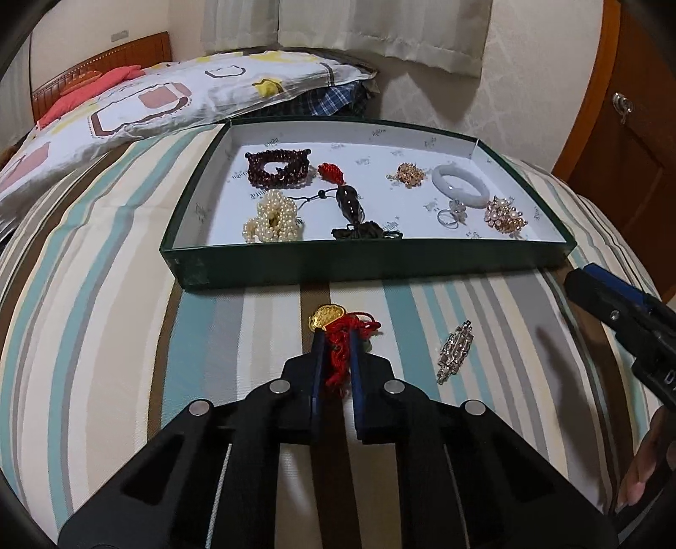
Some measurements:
- distance camera to point 299,352: 0.125 metres
- point 505,353 to the bedspread at 127,338 dist: 0.230 metres
- the red-corded gold charm at 338,327 or point 300,379 in front: Point 300,379
- the bedspread at 127,338 z-depth: 0.111 metres
- distance camera to point 516,329: 0.146 metres
- point 279,183 distance from viewpoint: 0.212 metres
